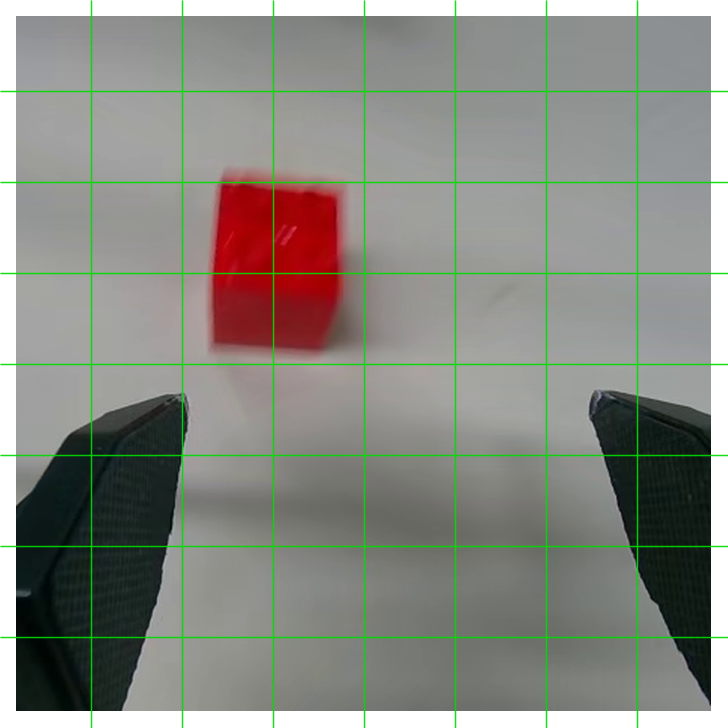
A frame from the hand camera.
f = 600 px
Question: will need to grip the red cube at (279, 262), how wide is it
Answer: 1.2 inches

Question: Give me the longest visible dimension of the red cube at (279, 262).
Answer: 1.7 inches

